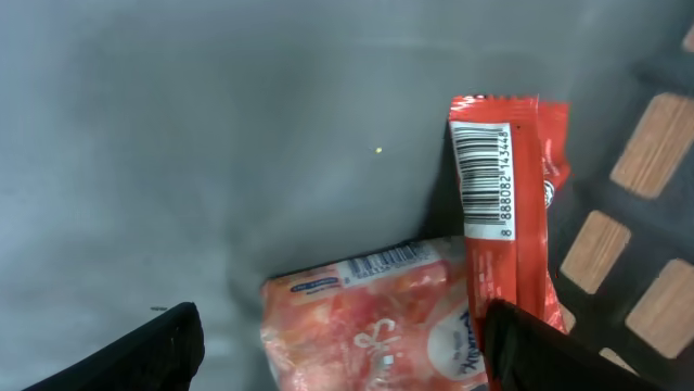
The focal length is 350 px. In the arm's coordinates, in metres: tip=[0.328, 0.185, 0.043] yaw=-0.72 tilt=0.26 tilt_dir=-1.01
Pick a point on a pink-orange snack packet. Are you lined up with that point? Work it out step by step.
Pink-orange snack packet: at (369, 316)
Going straight down, the gripper lands at: (336, 292)
Error right in the image ≈ 0.009 m
Error up in the image ≈ -0.007 m
Image right, in the arm's axes = (cos(yaw), sin(yaw)) = (cos(-0.72), sin(-0.72)) = (0.752, -0.659)
Image up, in the arm's axes = (-sin(yaw), cos(yaw)) = (0.659, 0.752)
Move = error right × image right + error up × image up = 0.009 × (0.752, -0.659) + (-0.007) × (0.659, 0.752) = (0.002, -0.011) m
Goal = tip + move = (0.328, 0.185) + (0.002, -0.011) = (0.330, 0.174) m
Distance to move = √(0.002² + (-0.011)²) = 0.011 m
Lined up (within 0.02 m)? 0.011 < 0.02, so yes
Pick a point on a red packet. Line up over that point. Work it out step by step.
Red packet: at (510, 232)
Going straight down, the gripper lands at: (336, 292)
Error right in the image ≈ 0.045 m
Error up in the image ≈ 0.022 m
Image right, in the arm's axes = (cos(yaw), sin(yaw)) = (cos(-0.72), sin(-0.72)) = (0.752, -0.659)
Image up, in the arm's axes = (-sin(yaw), cos(yaw)) = (0.659, 0.752)
Move = error right × image right + error up × image up = 0.045 × (0.752, -0.659) + 0.022 × (0.659, 0.752) = (0.048, -0.013) m
Goal = tip + move = (0.328, 0.185) + (0.048, -0.013) = (0.376, 0.172) m
Distance to move = √(0.048² + (-0.013)²) = 0.050 m
Lined up before the move (within 0.02 m)? 0.050 ≥ 0.02, so no
